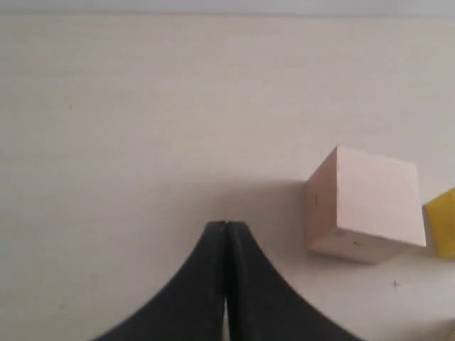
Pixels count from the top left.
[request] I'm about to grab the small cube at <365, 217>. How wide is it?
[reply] 10.8 cm.
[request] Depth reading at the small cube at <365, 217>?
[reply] 30.1 cm.
